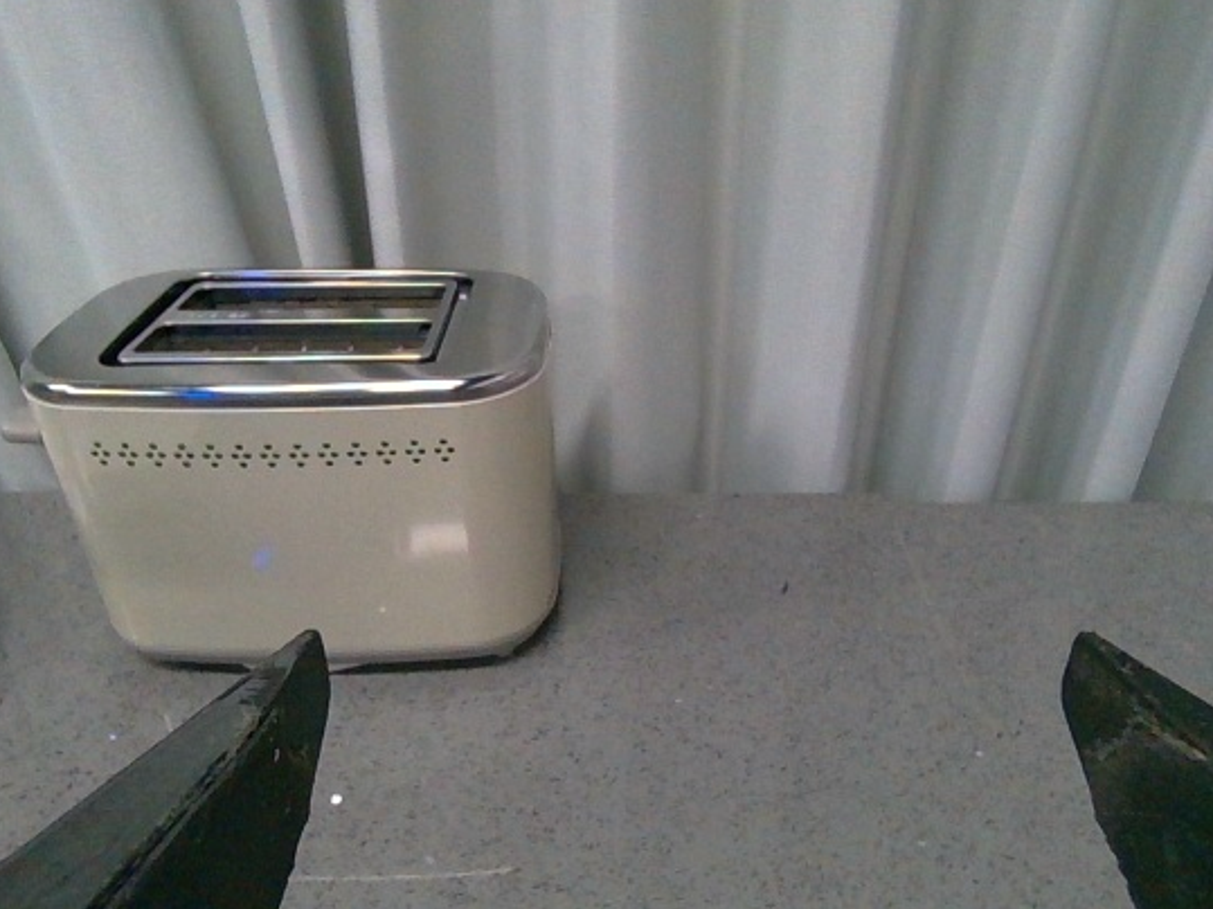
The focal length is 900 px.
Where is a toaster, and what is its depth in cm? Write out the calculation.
Position in the image: (313, 469)
Edges: (55, 470), (552, 470)
Apparent span = 552 − 55 = 497 px
True span ≈ 23.8 cm
Distance = focal length × true span ÷ apparent span = 900 × 23.8 ÷ 497 = 43.1 cm
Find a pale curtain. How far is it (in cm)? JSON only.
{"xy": [896, 174], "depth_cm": 55.5}
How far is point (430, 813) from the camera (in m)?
0.418
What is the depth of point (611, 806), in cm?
42.0
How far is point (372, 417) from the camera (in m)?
0.404
